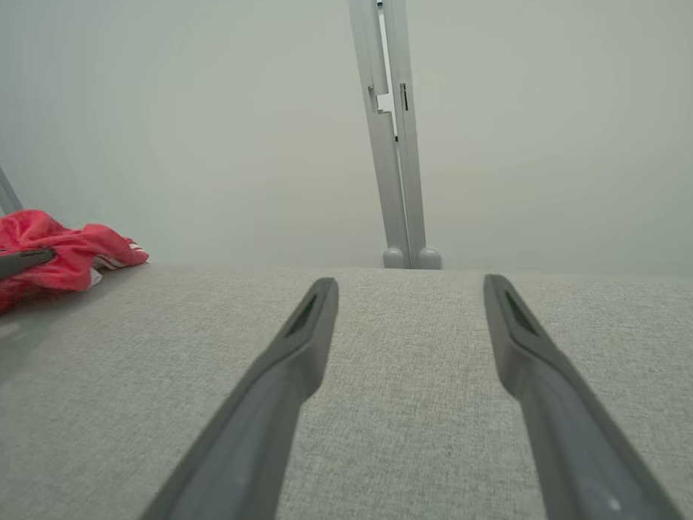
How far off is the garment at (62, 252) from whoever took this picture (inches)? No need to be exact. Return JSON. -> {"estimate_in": 15}
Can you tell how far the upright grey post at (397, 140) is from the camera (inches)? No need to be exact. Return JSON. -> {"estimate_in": 22}
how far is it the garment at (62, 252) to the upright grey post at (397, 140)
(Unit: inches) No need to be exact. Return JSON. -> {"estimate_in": 17}
